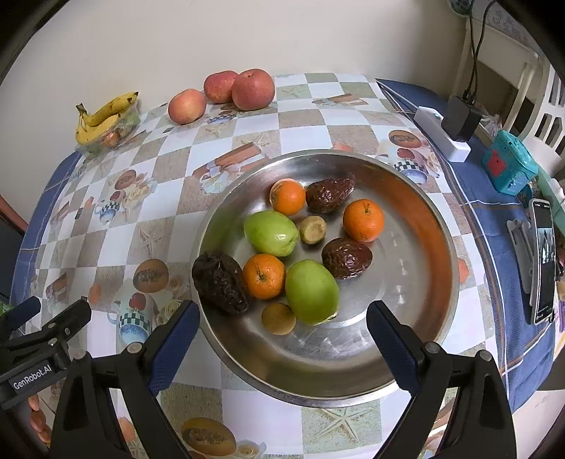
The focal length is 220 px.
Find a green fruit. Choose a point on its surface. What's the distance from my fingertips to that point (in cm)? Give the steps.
Where the fingertips would meet: pixel (283, 302), depth ≈ 12.9 cm
Green fruit: pixel (310, 287), depth ≈ 15.0 cm
Forward = object depth − fingertip depth = 15.0 − 12.9 = 2.1 cm
Right of the fingertips ≈ 2.0 cm
Down from the fingertips ≈ -0.5 cm
Straight-line distance = √(forward² + right² + down²) = √(2.1² + 2.0² + (-0.5)²) = 2.9 cm
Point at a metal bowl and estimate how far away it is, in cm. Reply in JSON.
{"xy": [332, 364], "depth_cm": 15.3}
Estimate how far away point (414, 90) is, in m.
0.35
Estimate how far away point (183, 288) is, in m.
0.20
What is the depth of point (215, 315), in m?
0.16
